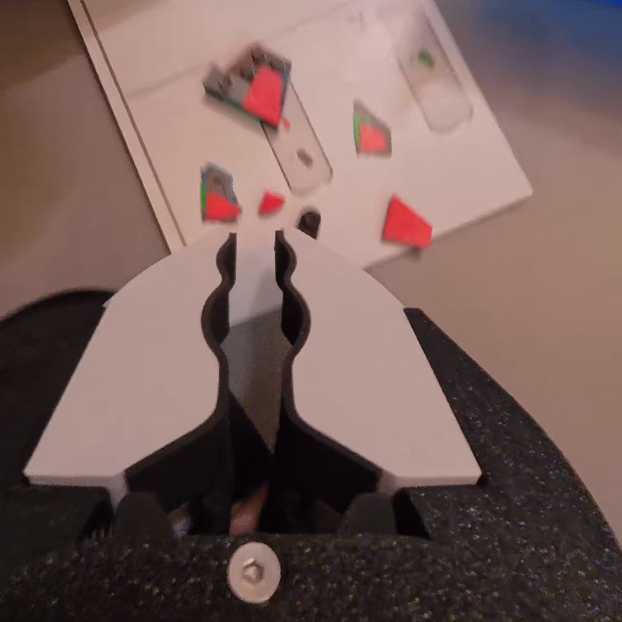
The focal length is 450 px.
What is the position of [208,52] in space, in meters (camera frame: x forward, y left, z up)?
(0.156, 0.039, 0.099)

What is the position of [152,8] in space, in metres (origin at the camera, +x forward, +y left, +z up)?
(0.154, 0.061, 0.117)

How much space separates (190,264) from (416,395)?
58mm

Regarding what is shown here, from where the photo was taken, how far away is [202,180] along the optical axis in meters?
0.156

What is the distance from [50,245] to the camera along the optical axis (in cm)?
15.2

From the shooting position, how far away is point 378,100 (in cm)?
16.2

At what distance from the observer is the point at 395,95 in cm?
16.2

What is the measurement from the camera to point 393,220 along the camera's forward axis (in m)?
0.160

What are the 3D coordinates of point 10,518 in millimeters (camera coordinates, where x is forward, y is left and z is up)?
(58, 39, -26)

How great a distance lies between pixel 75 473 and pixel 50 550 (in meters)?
0.010

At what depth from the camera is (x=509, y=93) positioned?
0.166 m

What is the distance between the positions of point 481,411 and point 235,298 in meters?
0.099

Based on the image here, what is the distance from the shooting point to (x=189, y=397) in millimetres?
75

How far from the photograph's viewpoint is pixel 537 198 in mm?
167

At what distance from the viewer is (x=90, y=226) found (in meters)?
0.154

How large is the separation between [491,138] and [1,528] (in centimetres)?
17.7
